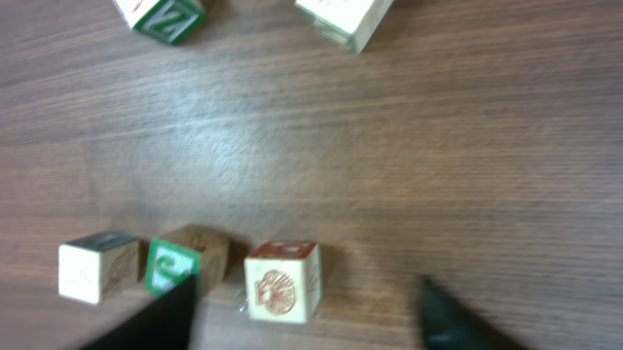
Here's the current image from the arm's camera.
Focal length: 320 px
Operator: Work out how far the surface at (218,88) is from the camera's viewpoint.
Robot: 18 centimetres
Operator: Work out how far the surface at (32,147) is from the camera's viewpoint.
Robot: 22 centimetres
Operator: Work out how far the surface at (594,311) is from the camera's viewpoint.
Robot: 14 centimetres
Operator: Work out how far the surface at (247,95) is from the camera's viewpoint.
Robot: 17 centimetres
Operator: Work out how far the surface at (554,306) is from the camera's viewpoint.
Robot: 14 centimetres
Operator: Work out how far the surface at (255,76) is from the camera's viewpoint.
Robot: 17 centimetres
